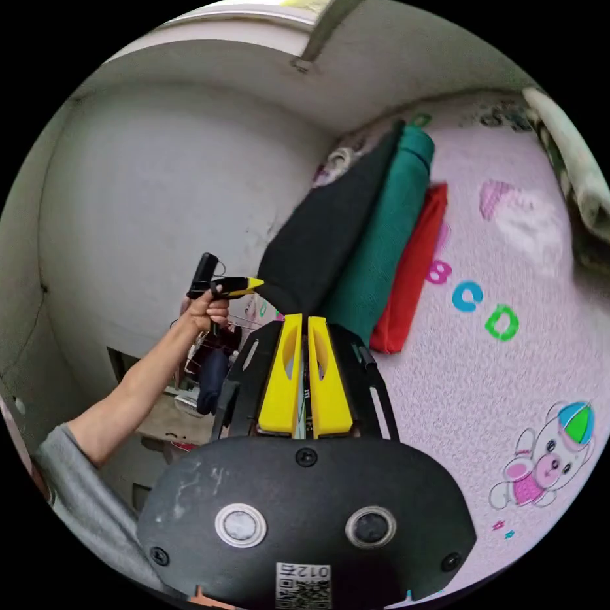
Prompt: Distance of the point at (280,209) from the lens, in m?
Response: The point at (280,209) has a depth from the camera of 1.248 meters.

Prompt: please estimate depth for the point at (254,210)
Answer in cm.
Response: Measured from the camera, the point at (254,210) is 122.0 centimeters away.

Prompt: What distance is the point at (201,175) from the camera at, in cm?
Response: In camera coordinates, the point at (201,175) has a depth of 101.6 centimeters.

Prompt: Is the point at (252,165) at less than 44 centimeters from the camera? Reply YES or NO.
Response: NO.

